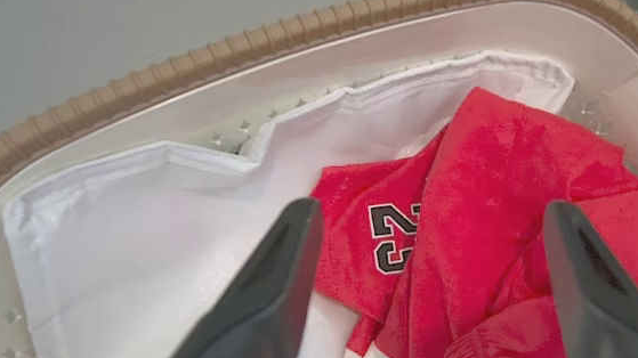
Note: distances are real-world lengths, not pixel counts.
Input: Estimate the distance that separates the spot at pixel (560, 17) and the spot at pixel (493, 331).
Output: ~136 millimetres.
Input: How far into the scene is the spot at pixel (352, 22), counting from the camera?
Output: ~207 millimetres.
Input: How far away does the spot at pixel (627, 49) sit from the point where this was shot?
Output: ~222 millimetres.
Input: Distance of the spot at pixel (550, 346) from the lens?
Output: ~204 millimetres.
